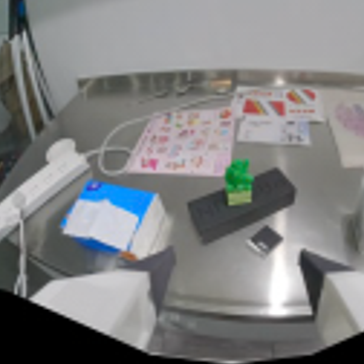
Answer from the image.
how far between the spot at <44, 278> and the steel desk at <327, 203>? 144.4 centimetres
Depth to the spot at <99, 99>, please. 76.4 centimetres
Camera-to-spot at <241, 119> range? 54.7 centimetres
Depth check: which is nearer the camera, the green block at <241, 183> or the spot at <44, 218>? The green block at <241, 183>
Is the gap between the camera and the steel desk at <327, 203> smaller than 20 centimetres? No
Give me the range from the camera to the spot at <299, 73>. 59.3 centimetres
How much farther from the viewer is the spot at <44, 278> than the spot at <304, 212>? 84.2 centimetres
